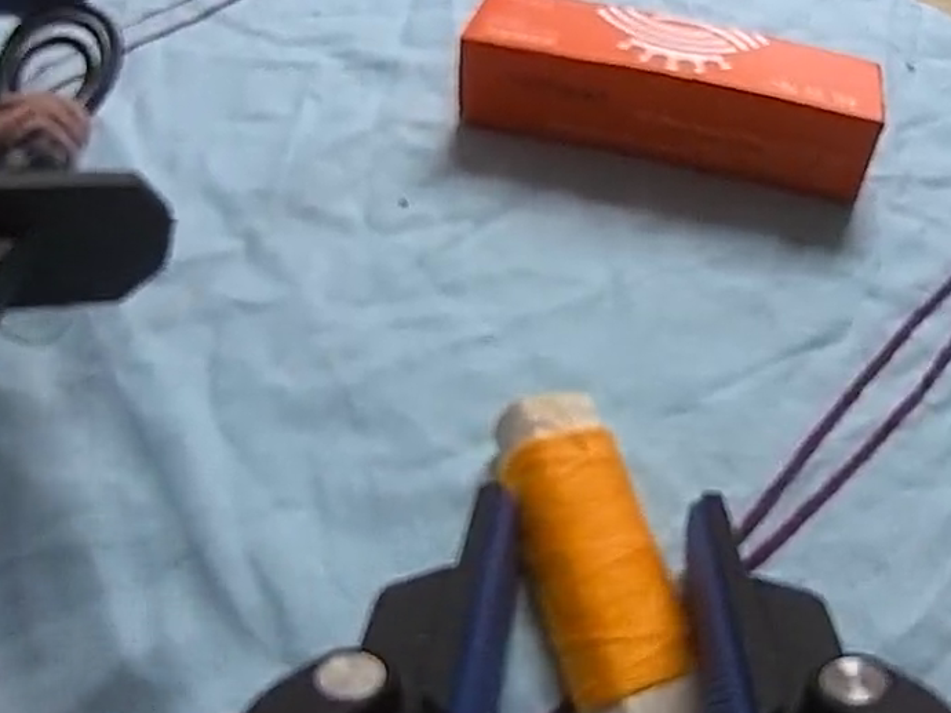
Measured end to end, the orange box is approximately 8.9 centimeters.
The distance from the camera to the blue sheet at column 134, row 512 is 12.3 centimeters.
